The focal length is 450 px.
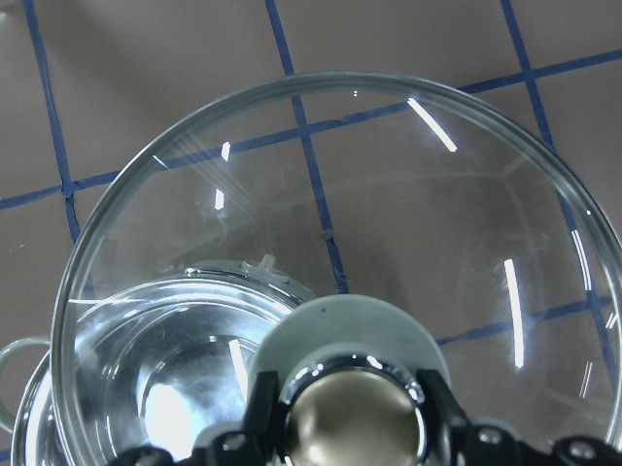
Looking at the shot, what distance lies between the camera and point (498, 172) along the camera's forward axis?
0.448 metres

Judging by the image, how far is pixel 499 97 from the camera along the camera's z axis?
454 mm

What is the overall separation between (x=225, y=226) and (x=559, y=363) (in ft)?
1.142

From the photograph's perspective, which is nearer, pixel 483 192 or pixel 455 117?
pixel 455 117

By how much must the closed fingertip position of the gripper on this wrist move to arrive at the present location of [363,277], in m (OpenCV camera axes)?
(0.035, -0.014, 0.279)

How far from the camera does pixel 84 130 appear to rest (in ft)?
1.470

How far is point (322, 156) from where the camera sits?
44.8cm

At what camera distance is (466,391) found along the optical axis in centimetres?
43.0

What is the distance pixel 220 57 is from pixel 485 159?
28.6cm

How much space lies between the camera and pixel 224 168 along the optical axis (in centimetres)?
43.8

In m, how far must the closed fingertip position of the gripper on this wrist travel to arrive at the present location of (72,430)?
0.138

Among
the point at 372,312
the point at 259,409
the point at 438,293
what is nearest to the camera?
the point at 259,409

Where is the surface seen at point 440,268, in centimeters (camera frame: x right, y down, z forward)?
(12.1, 3.8, 44.0)

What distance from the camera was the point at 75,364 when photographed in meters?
0.215

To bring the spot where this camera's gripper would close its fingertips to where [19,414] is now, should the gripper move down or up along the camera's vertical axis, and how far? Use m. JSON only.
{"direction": "down", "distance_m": 0.065}

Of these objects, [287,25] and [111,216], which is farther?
[287,25]

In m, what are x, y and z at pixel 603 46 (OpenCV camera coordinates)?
(0.295, -0.190, 0.460)

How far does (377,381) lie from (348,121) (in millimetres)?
354

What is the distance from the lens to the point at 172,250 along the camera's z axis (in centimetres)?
40.0

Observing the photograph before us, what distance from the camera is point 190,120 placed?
0.653 ft

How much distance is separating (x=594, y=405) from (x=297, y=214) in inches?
13.42

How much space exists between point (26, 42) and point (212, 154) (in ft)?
0.750

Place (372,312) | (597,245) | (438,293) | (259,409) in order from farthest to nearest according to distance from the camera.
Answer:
(438,293)
(597,245)
(372,312)
(259,409)

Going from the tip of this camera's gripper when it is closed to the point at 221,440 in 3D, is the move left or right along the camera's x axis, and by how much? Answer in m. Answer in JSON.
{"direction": "left", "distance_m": 0.034}

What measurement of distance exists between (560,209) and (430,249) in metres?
0.137

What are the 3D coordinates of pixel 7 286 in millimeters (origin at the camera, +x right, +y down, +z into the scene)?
(-301, 55, 435)

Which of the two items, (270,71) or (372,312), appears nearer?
(372,312)
